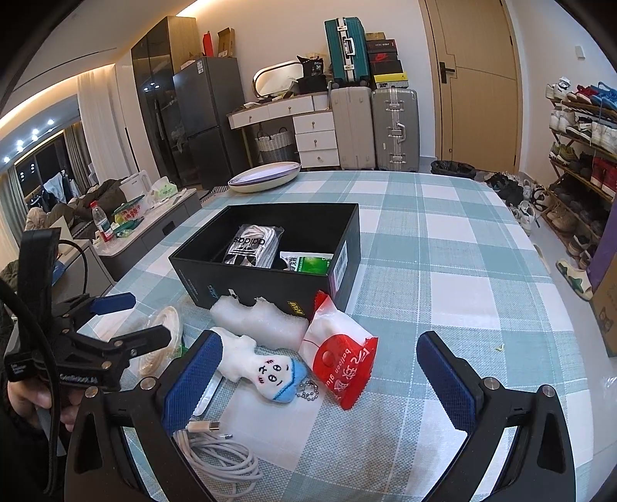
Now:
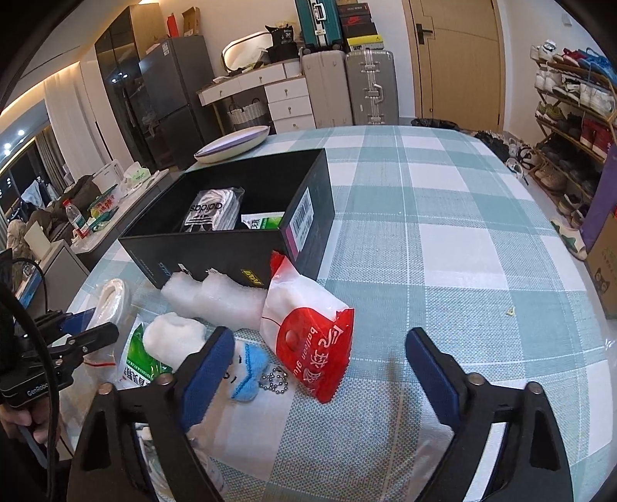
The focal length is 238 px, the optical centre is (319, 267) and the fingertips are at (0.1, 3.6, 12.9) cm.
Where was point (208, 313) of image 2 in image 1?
[256, 333]
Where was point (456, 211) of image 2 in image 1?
[463, 261]
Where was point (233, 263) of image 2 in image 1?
[281, 295]
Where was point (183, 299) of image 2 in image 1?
[232, 320]
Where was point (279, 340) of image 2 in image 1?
[317, 358]
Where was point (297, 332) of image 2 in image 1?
[334, 352]
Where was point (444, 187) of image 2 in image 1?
[455, 238]
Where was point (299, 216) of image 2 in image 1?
[339, 264]
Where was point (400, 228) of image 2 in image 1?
[415, 275]
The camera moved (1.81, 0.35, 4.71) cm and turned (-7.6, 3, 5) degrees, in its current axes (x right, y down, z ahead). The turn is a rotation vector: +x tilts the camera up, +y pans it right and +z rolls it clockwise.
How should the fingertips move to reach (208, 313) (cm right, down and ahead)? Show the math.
In image 1: (256, 333)
Lens distortion: too large to triangulate
Estimated depth ≈ 16.8 cm
Right of the camera ≈ -8.6 cm
Down from the camera ≈ 3.6 cm
From the fingertips = (right, down, depth) − fingertips = (-8.6, 3.6, 16.8) − (0.1, 3.6, 12.9) = (-8.7, 0.0, 3.9) cm
Between the fingers? no
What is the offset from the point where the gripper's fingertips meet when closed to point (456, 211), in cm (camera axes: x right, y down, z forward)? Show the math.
In image 1: (463, 261)
Lens distortion: too large to triangulate
Estimated depth ≈ 24.1 cm
Right of the camera ≈ 16.1 cm
Down from the camera ≈ -6.6 cm
From the fingertips = (right, down, depth) − fingertips = (16.1, -6.6, 24.1) − (0.1, 3.6, 12.9) = (16.0, -10.2, 11.2) cm
Between the fingers? no
